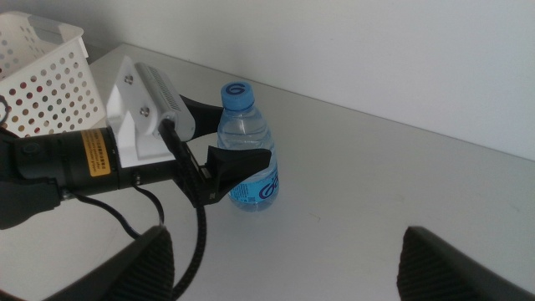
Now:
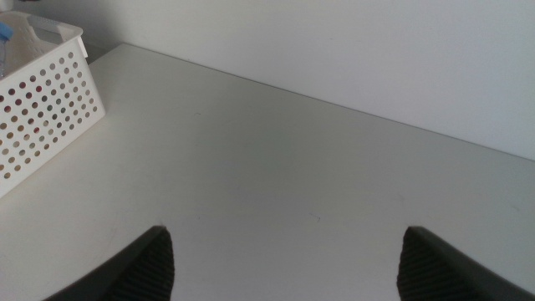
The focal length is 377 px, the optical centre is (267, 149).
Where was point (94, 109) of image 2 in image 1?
[95, 109]
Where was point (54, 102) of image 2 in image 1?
[55, 102]
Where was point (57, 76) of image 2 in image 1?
[57, 76]
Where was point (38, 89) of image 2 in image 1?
[39, 89]
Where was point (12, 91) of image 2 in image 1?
[12, 91]
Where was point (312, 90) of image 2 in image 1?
[312, 91]
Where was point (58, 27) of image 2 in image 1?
[59, 27]
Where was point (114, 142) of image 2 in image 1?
hidden
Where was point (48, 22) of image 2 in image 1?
[48, 23]
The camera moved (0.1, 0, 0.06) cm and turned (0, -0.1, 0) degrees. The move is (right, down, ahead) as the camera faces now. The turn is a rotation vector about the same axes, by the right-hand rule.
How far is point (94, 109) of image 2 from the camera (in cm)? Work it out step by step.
Same point in image 1: (95, 109)
Lens distortion: small
Without the rotation = (95, 109) rotated by (0, 0.1, 0) degrees = (96, 109)
Shift in x = 96 - 94 = 2 px, too small to triangulate
Depth ≈ 59.4 cm
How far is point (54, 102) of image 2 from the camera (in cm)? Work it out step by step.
Same point in image 1: (55, 102)
Lens distortion: small
Without the rotation = (55, 102) rotated by (0, 0.1, 0) degrees = (56, 102)
Shift in x = 56 - 54 = 2 px, too small to triangulate
Depth ≈ 52.3 cm
